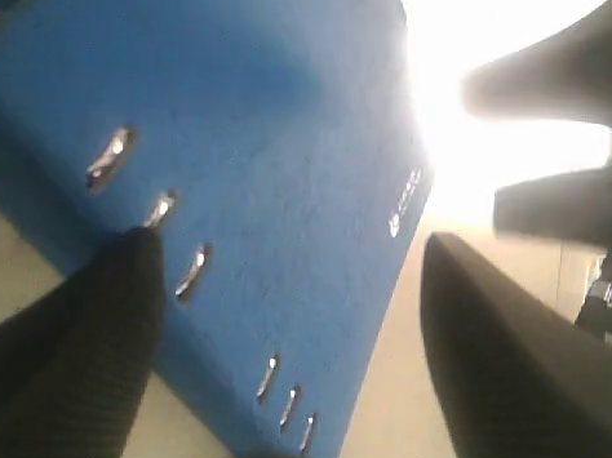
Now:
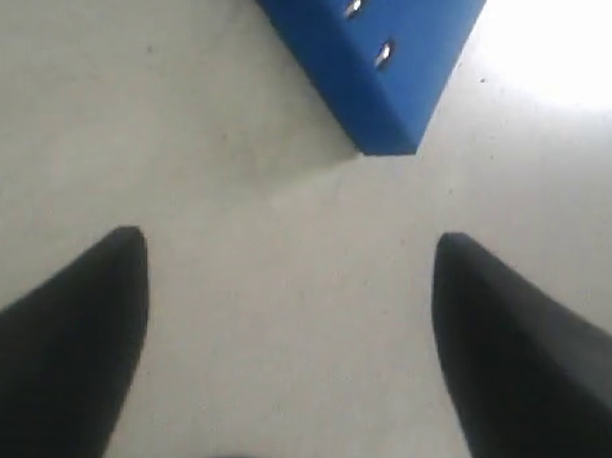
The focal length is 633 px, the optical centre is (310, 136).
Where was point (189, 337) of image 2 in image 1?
out of view
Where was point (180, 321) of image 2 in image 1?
out of view
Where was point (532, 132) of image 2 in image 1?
[384, 377]
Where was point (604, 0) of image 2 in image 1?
[463, 220]
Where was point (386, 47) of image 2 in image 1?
[283, 409]
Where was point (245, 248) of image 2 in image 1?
out of view
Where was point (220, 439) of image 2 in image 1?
out of view
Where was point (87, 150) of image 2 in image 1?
out of view
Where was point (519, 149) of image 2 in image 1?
[370, 400]
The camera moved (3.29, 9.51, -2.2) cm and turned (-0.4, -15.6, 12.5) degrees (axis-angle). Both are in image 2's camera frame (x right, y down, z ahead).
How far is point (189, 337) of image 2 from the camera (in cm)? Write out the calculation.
Match in image 1: out of view, so can't triangulate
Depth by eye: about 16.8 cm
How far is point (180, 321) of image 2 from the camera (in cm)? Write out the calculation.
Match in image 1: out of view, so can't triangulate
Depth by eye: about 16.7 cm
